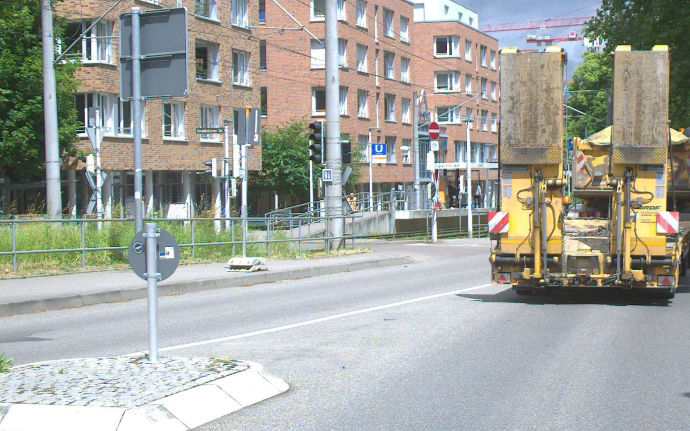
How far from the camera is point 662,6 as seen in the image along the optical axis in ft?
159

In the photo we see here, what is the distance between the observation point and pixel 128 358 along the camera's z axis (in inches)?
549

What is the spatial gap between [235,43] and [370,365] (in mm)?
57727

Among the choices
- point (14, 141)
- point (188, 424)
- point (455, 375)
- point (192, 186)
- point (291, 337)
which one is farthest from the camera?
point (192, 186)

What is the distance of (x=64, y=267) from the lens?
2543cm

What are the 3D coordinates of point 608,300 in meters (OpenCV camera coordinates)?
(3.83, 1.23, 22.20)

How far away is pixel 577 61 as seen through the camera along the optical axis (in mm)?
20355

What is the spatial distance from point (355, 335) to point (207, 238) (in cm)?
1525

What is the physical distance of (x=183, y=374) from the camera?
1139 cm

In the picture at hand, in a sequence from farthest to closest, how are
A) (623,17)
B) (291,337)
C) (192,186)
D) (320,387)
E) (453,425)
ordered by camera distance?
(192,186) > (623,17) > (291,337) > (320,387) > (453,425)

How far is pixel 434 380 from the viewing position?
42.0ft

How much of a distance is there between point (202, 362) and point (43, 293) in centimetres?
735

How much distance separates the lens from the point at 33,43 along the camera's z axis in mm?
53184

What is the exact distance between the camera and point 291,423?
403 inches

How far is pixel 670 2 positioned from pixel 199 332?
34.0 m

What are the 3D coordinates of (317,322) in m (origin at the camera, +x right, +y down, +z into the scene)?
(-0.33, 1.27, 18.30)

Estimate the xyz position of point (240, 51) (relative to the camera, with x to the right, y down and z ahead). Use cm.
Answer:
(-485, -758, 7099)

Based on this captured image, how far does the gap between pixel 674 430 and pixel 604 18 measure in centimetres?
3952

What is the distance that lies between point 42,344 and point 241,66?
2222 inches

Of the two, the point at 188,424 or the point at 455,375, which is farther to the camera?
the point at 455,375

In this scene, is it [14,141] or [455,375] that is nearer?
[455,375]

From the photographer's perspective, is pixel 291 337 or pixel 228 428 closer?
pixel 228 428

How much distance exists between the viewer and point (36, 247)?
25.8 metres
